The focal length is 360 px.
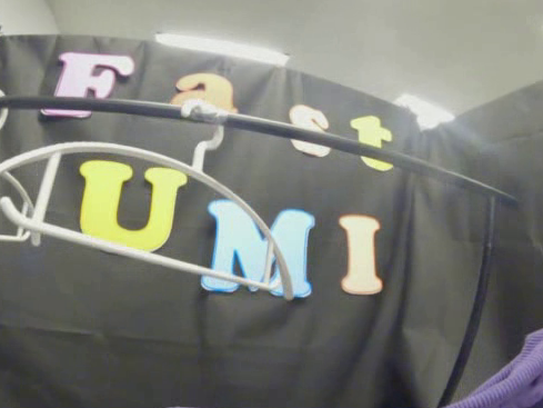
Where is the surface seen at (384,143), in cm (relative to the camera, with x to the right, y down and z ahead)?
(51.5, -30.9, 150.9)

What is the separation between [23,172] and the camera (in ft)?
2.960

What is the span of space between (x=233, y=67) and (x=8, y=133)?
907 mm

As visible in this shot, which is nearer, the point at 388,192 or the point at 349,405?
the point at 349,405

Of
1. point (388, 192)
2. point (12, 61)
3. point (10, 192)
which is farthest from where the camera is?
point (388, 192)

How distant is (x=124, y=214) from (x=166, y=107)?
0.770 metres

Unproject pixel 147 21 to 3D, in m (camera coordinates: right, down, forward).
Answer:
(-0.977, -2.008, 2.804)

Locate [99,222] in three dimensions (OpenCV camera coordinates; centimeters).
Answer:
(-51.8, 5.6, 98.1)

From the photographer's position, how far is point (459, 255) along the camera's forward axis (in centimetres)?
114.6

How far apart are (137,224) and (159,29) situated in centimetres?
283.5

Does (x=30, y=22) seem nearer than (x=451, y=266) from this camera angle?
No

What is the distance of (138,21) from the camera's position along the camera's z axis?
9.171 feet

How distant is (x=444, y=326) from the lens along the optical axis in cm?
104.2

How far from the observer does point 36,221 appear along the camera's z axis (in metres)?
0.196

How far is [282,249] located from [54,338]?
2.518 ft

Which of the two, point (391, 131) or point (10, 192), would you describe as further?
point (391, 131)

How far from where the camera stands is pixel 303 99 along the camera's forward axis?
1.433 meters

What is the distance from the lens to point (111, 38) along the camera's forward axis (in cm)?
118.8

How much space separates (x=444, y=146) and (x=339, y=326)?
96.2 centimetres

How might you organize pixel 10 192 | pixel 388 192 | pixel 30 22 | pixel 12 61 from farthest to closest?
pixel 30 22 > pixel 388 192 > pixel 12 61 > pixel 10 192

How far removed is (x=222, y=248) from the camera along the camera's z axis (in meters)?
1.079

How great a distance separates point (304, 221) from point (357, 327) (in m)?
0.456

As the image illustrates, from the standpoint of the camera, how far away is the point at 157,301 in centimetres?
94.0
